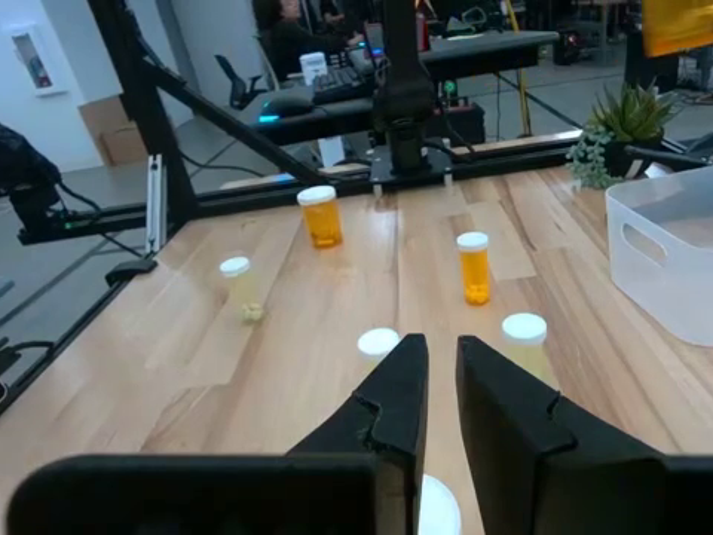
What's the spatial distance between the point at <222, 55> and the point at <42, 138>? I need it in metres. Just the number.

1.651

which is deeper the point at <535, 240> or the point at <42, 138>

point at <42, 138>

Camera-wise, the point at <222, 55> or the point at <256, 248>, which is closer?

point at <256, 248>

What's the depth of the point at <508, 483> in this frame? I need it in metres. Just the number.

0.070

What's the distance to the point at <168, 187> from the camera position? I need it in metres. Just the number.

0.750

